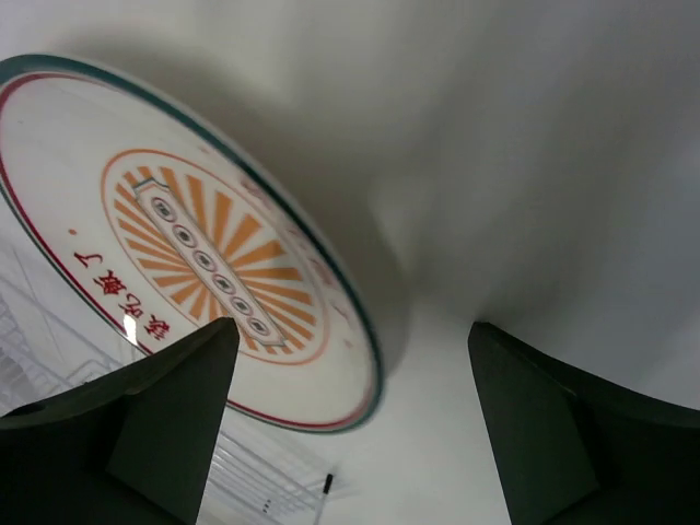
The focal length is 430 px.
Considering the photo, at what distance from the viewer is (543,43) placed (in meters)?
0.086

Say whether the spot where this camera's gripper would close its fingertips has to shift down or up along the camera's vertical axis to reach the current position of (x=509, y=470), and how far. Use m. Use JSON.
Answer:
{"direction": "down", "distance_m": 0.031}

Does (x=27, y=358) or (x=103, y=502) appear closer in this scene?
(x=103, y=502)

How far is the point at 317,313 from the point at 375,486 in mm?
184

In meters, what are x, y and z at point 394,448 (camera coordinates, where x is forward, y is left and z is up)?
(0.244, -0.021, -0.103)

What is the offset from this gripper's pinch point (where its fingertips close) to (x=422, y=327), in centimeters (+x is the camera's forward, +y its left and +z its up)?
(1.3, -2.7, -0.1)

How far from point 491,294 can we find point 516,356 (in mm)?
33

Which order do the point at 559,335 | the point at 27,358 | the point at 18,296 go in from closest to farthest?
1. the point at 559,335
2. the point at 18,296
3. the point at 27,358

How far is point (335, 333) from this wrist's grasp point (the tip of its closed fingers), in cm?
3.6

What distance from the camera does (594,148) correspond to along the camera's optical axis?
94mm

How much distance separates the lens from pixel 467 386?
0.571 ft

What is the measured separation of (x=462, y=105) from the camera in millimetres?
101

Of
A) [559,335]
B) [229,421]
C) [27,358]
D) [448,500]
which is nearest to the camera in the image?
[559,335]

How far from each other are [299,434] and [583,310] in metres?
0.231

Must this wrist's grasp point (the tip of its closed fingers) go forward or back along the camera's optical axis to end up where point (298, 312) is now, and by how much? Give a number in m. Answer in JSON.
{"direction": "forward", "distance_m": 0.038}

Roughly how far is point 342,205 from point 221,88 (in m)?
0.051

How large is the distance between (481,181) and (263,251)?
91 mm

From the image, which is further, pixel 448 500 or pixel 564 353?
pixel 448 500

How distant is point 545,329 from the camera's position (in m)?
0.135

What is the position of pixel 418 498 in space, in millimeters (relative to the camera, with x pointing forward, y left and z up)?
(279, -39, -150)

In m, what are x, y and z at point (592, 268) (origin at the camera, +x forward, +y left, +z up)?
(0.113, -0.062, 0.000)

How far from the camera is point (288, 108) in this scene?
12.4cm

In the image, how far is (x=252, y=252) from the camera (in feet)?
0.563

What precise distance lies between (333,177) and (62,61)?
4.32 inches

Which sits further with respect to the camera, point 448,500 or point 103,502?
point 448,500

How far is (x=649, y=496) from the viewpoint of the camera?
0.060 metres

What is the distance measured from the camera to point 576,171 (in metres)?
0.099
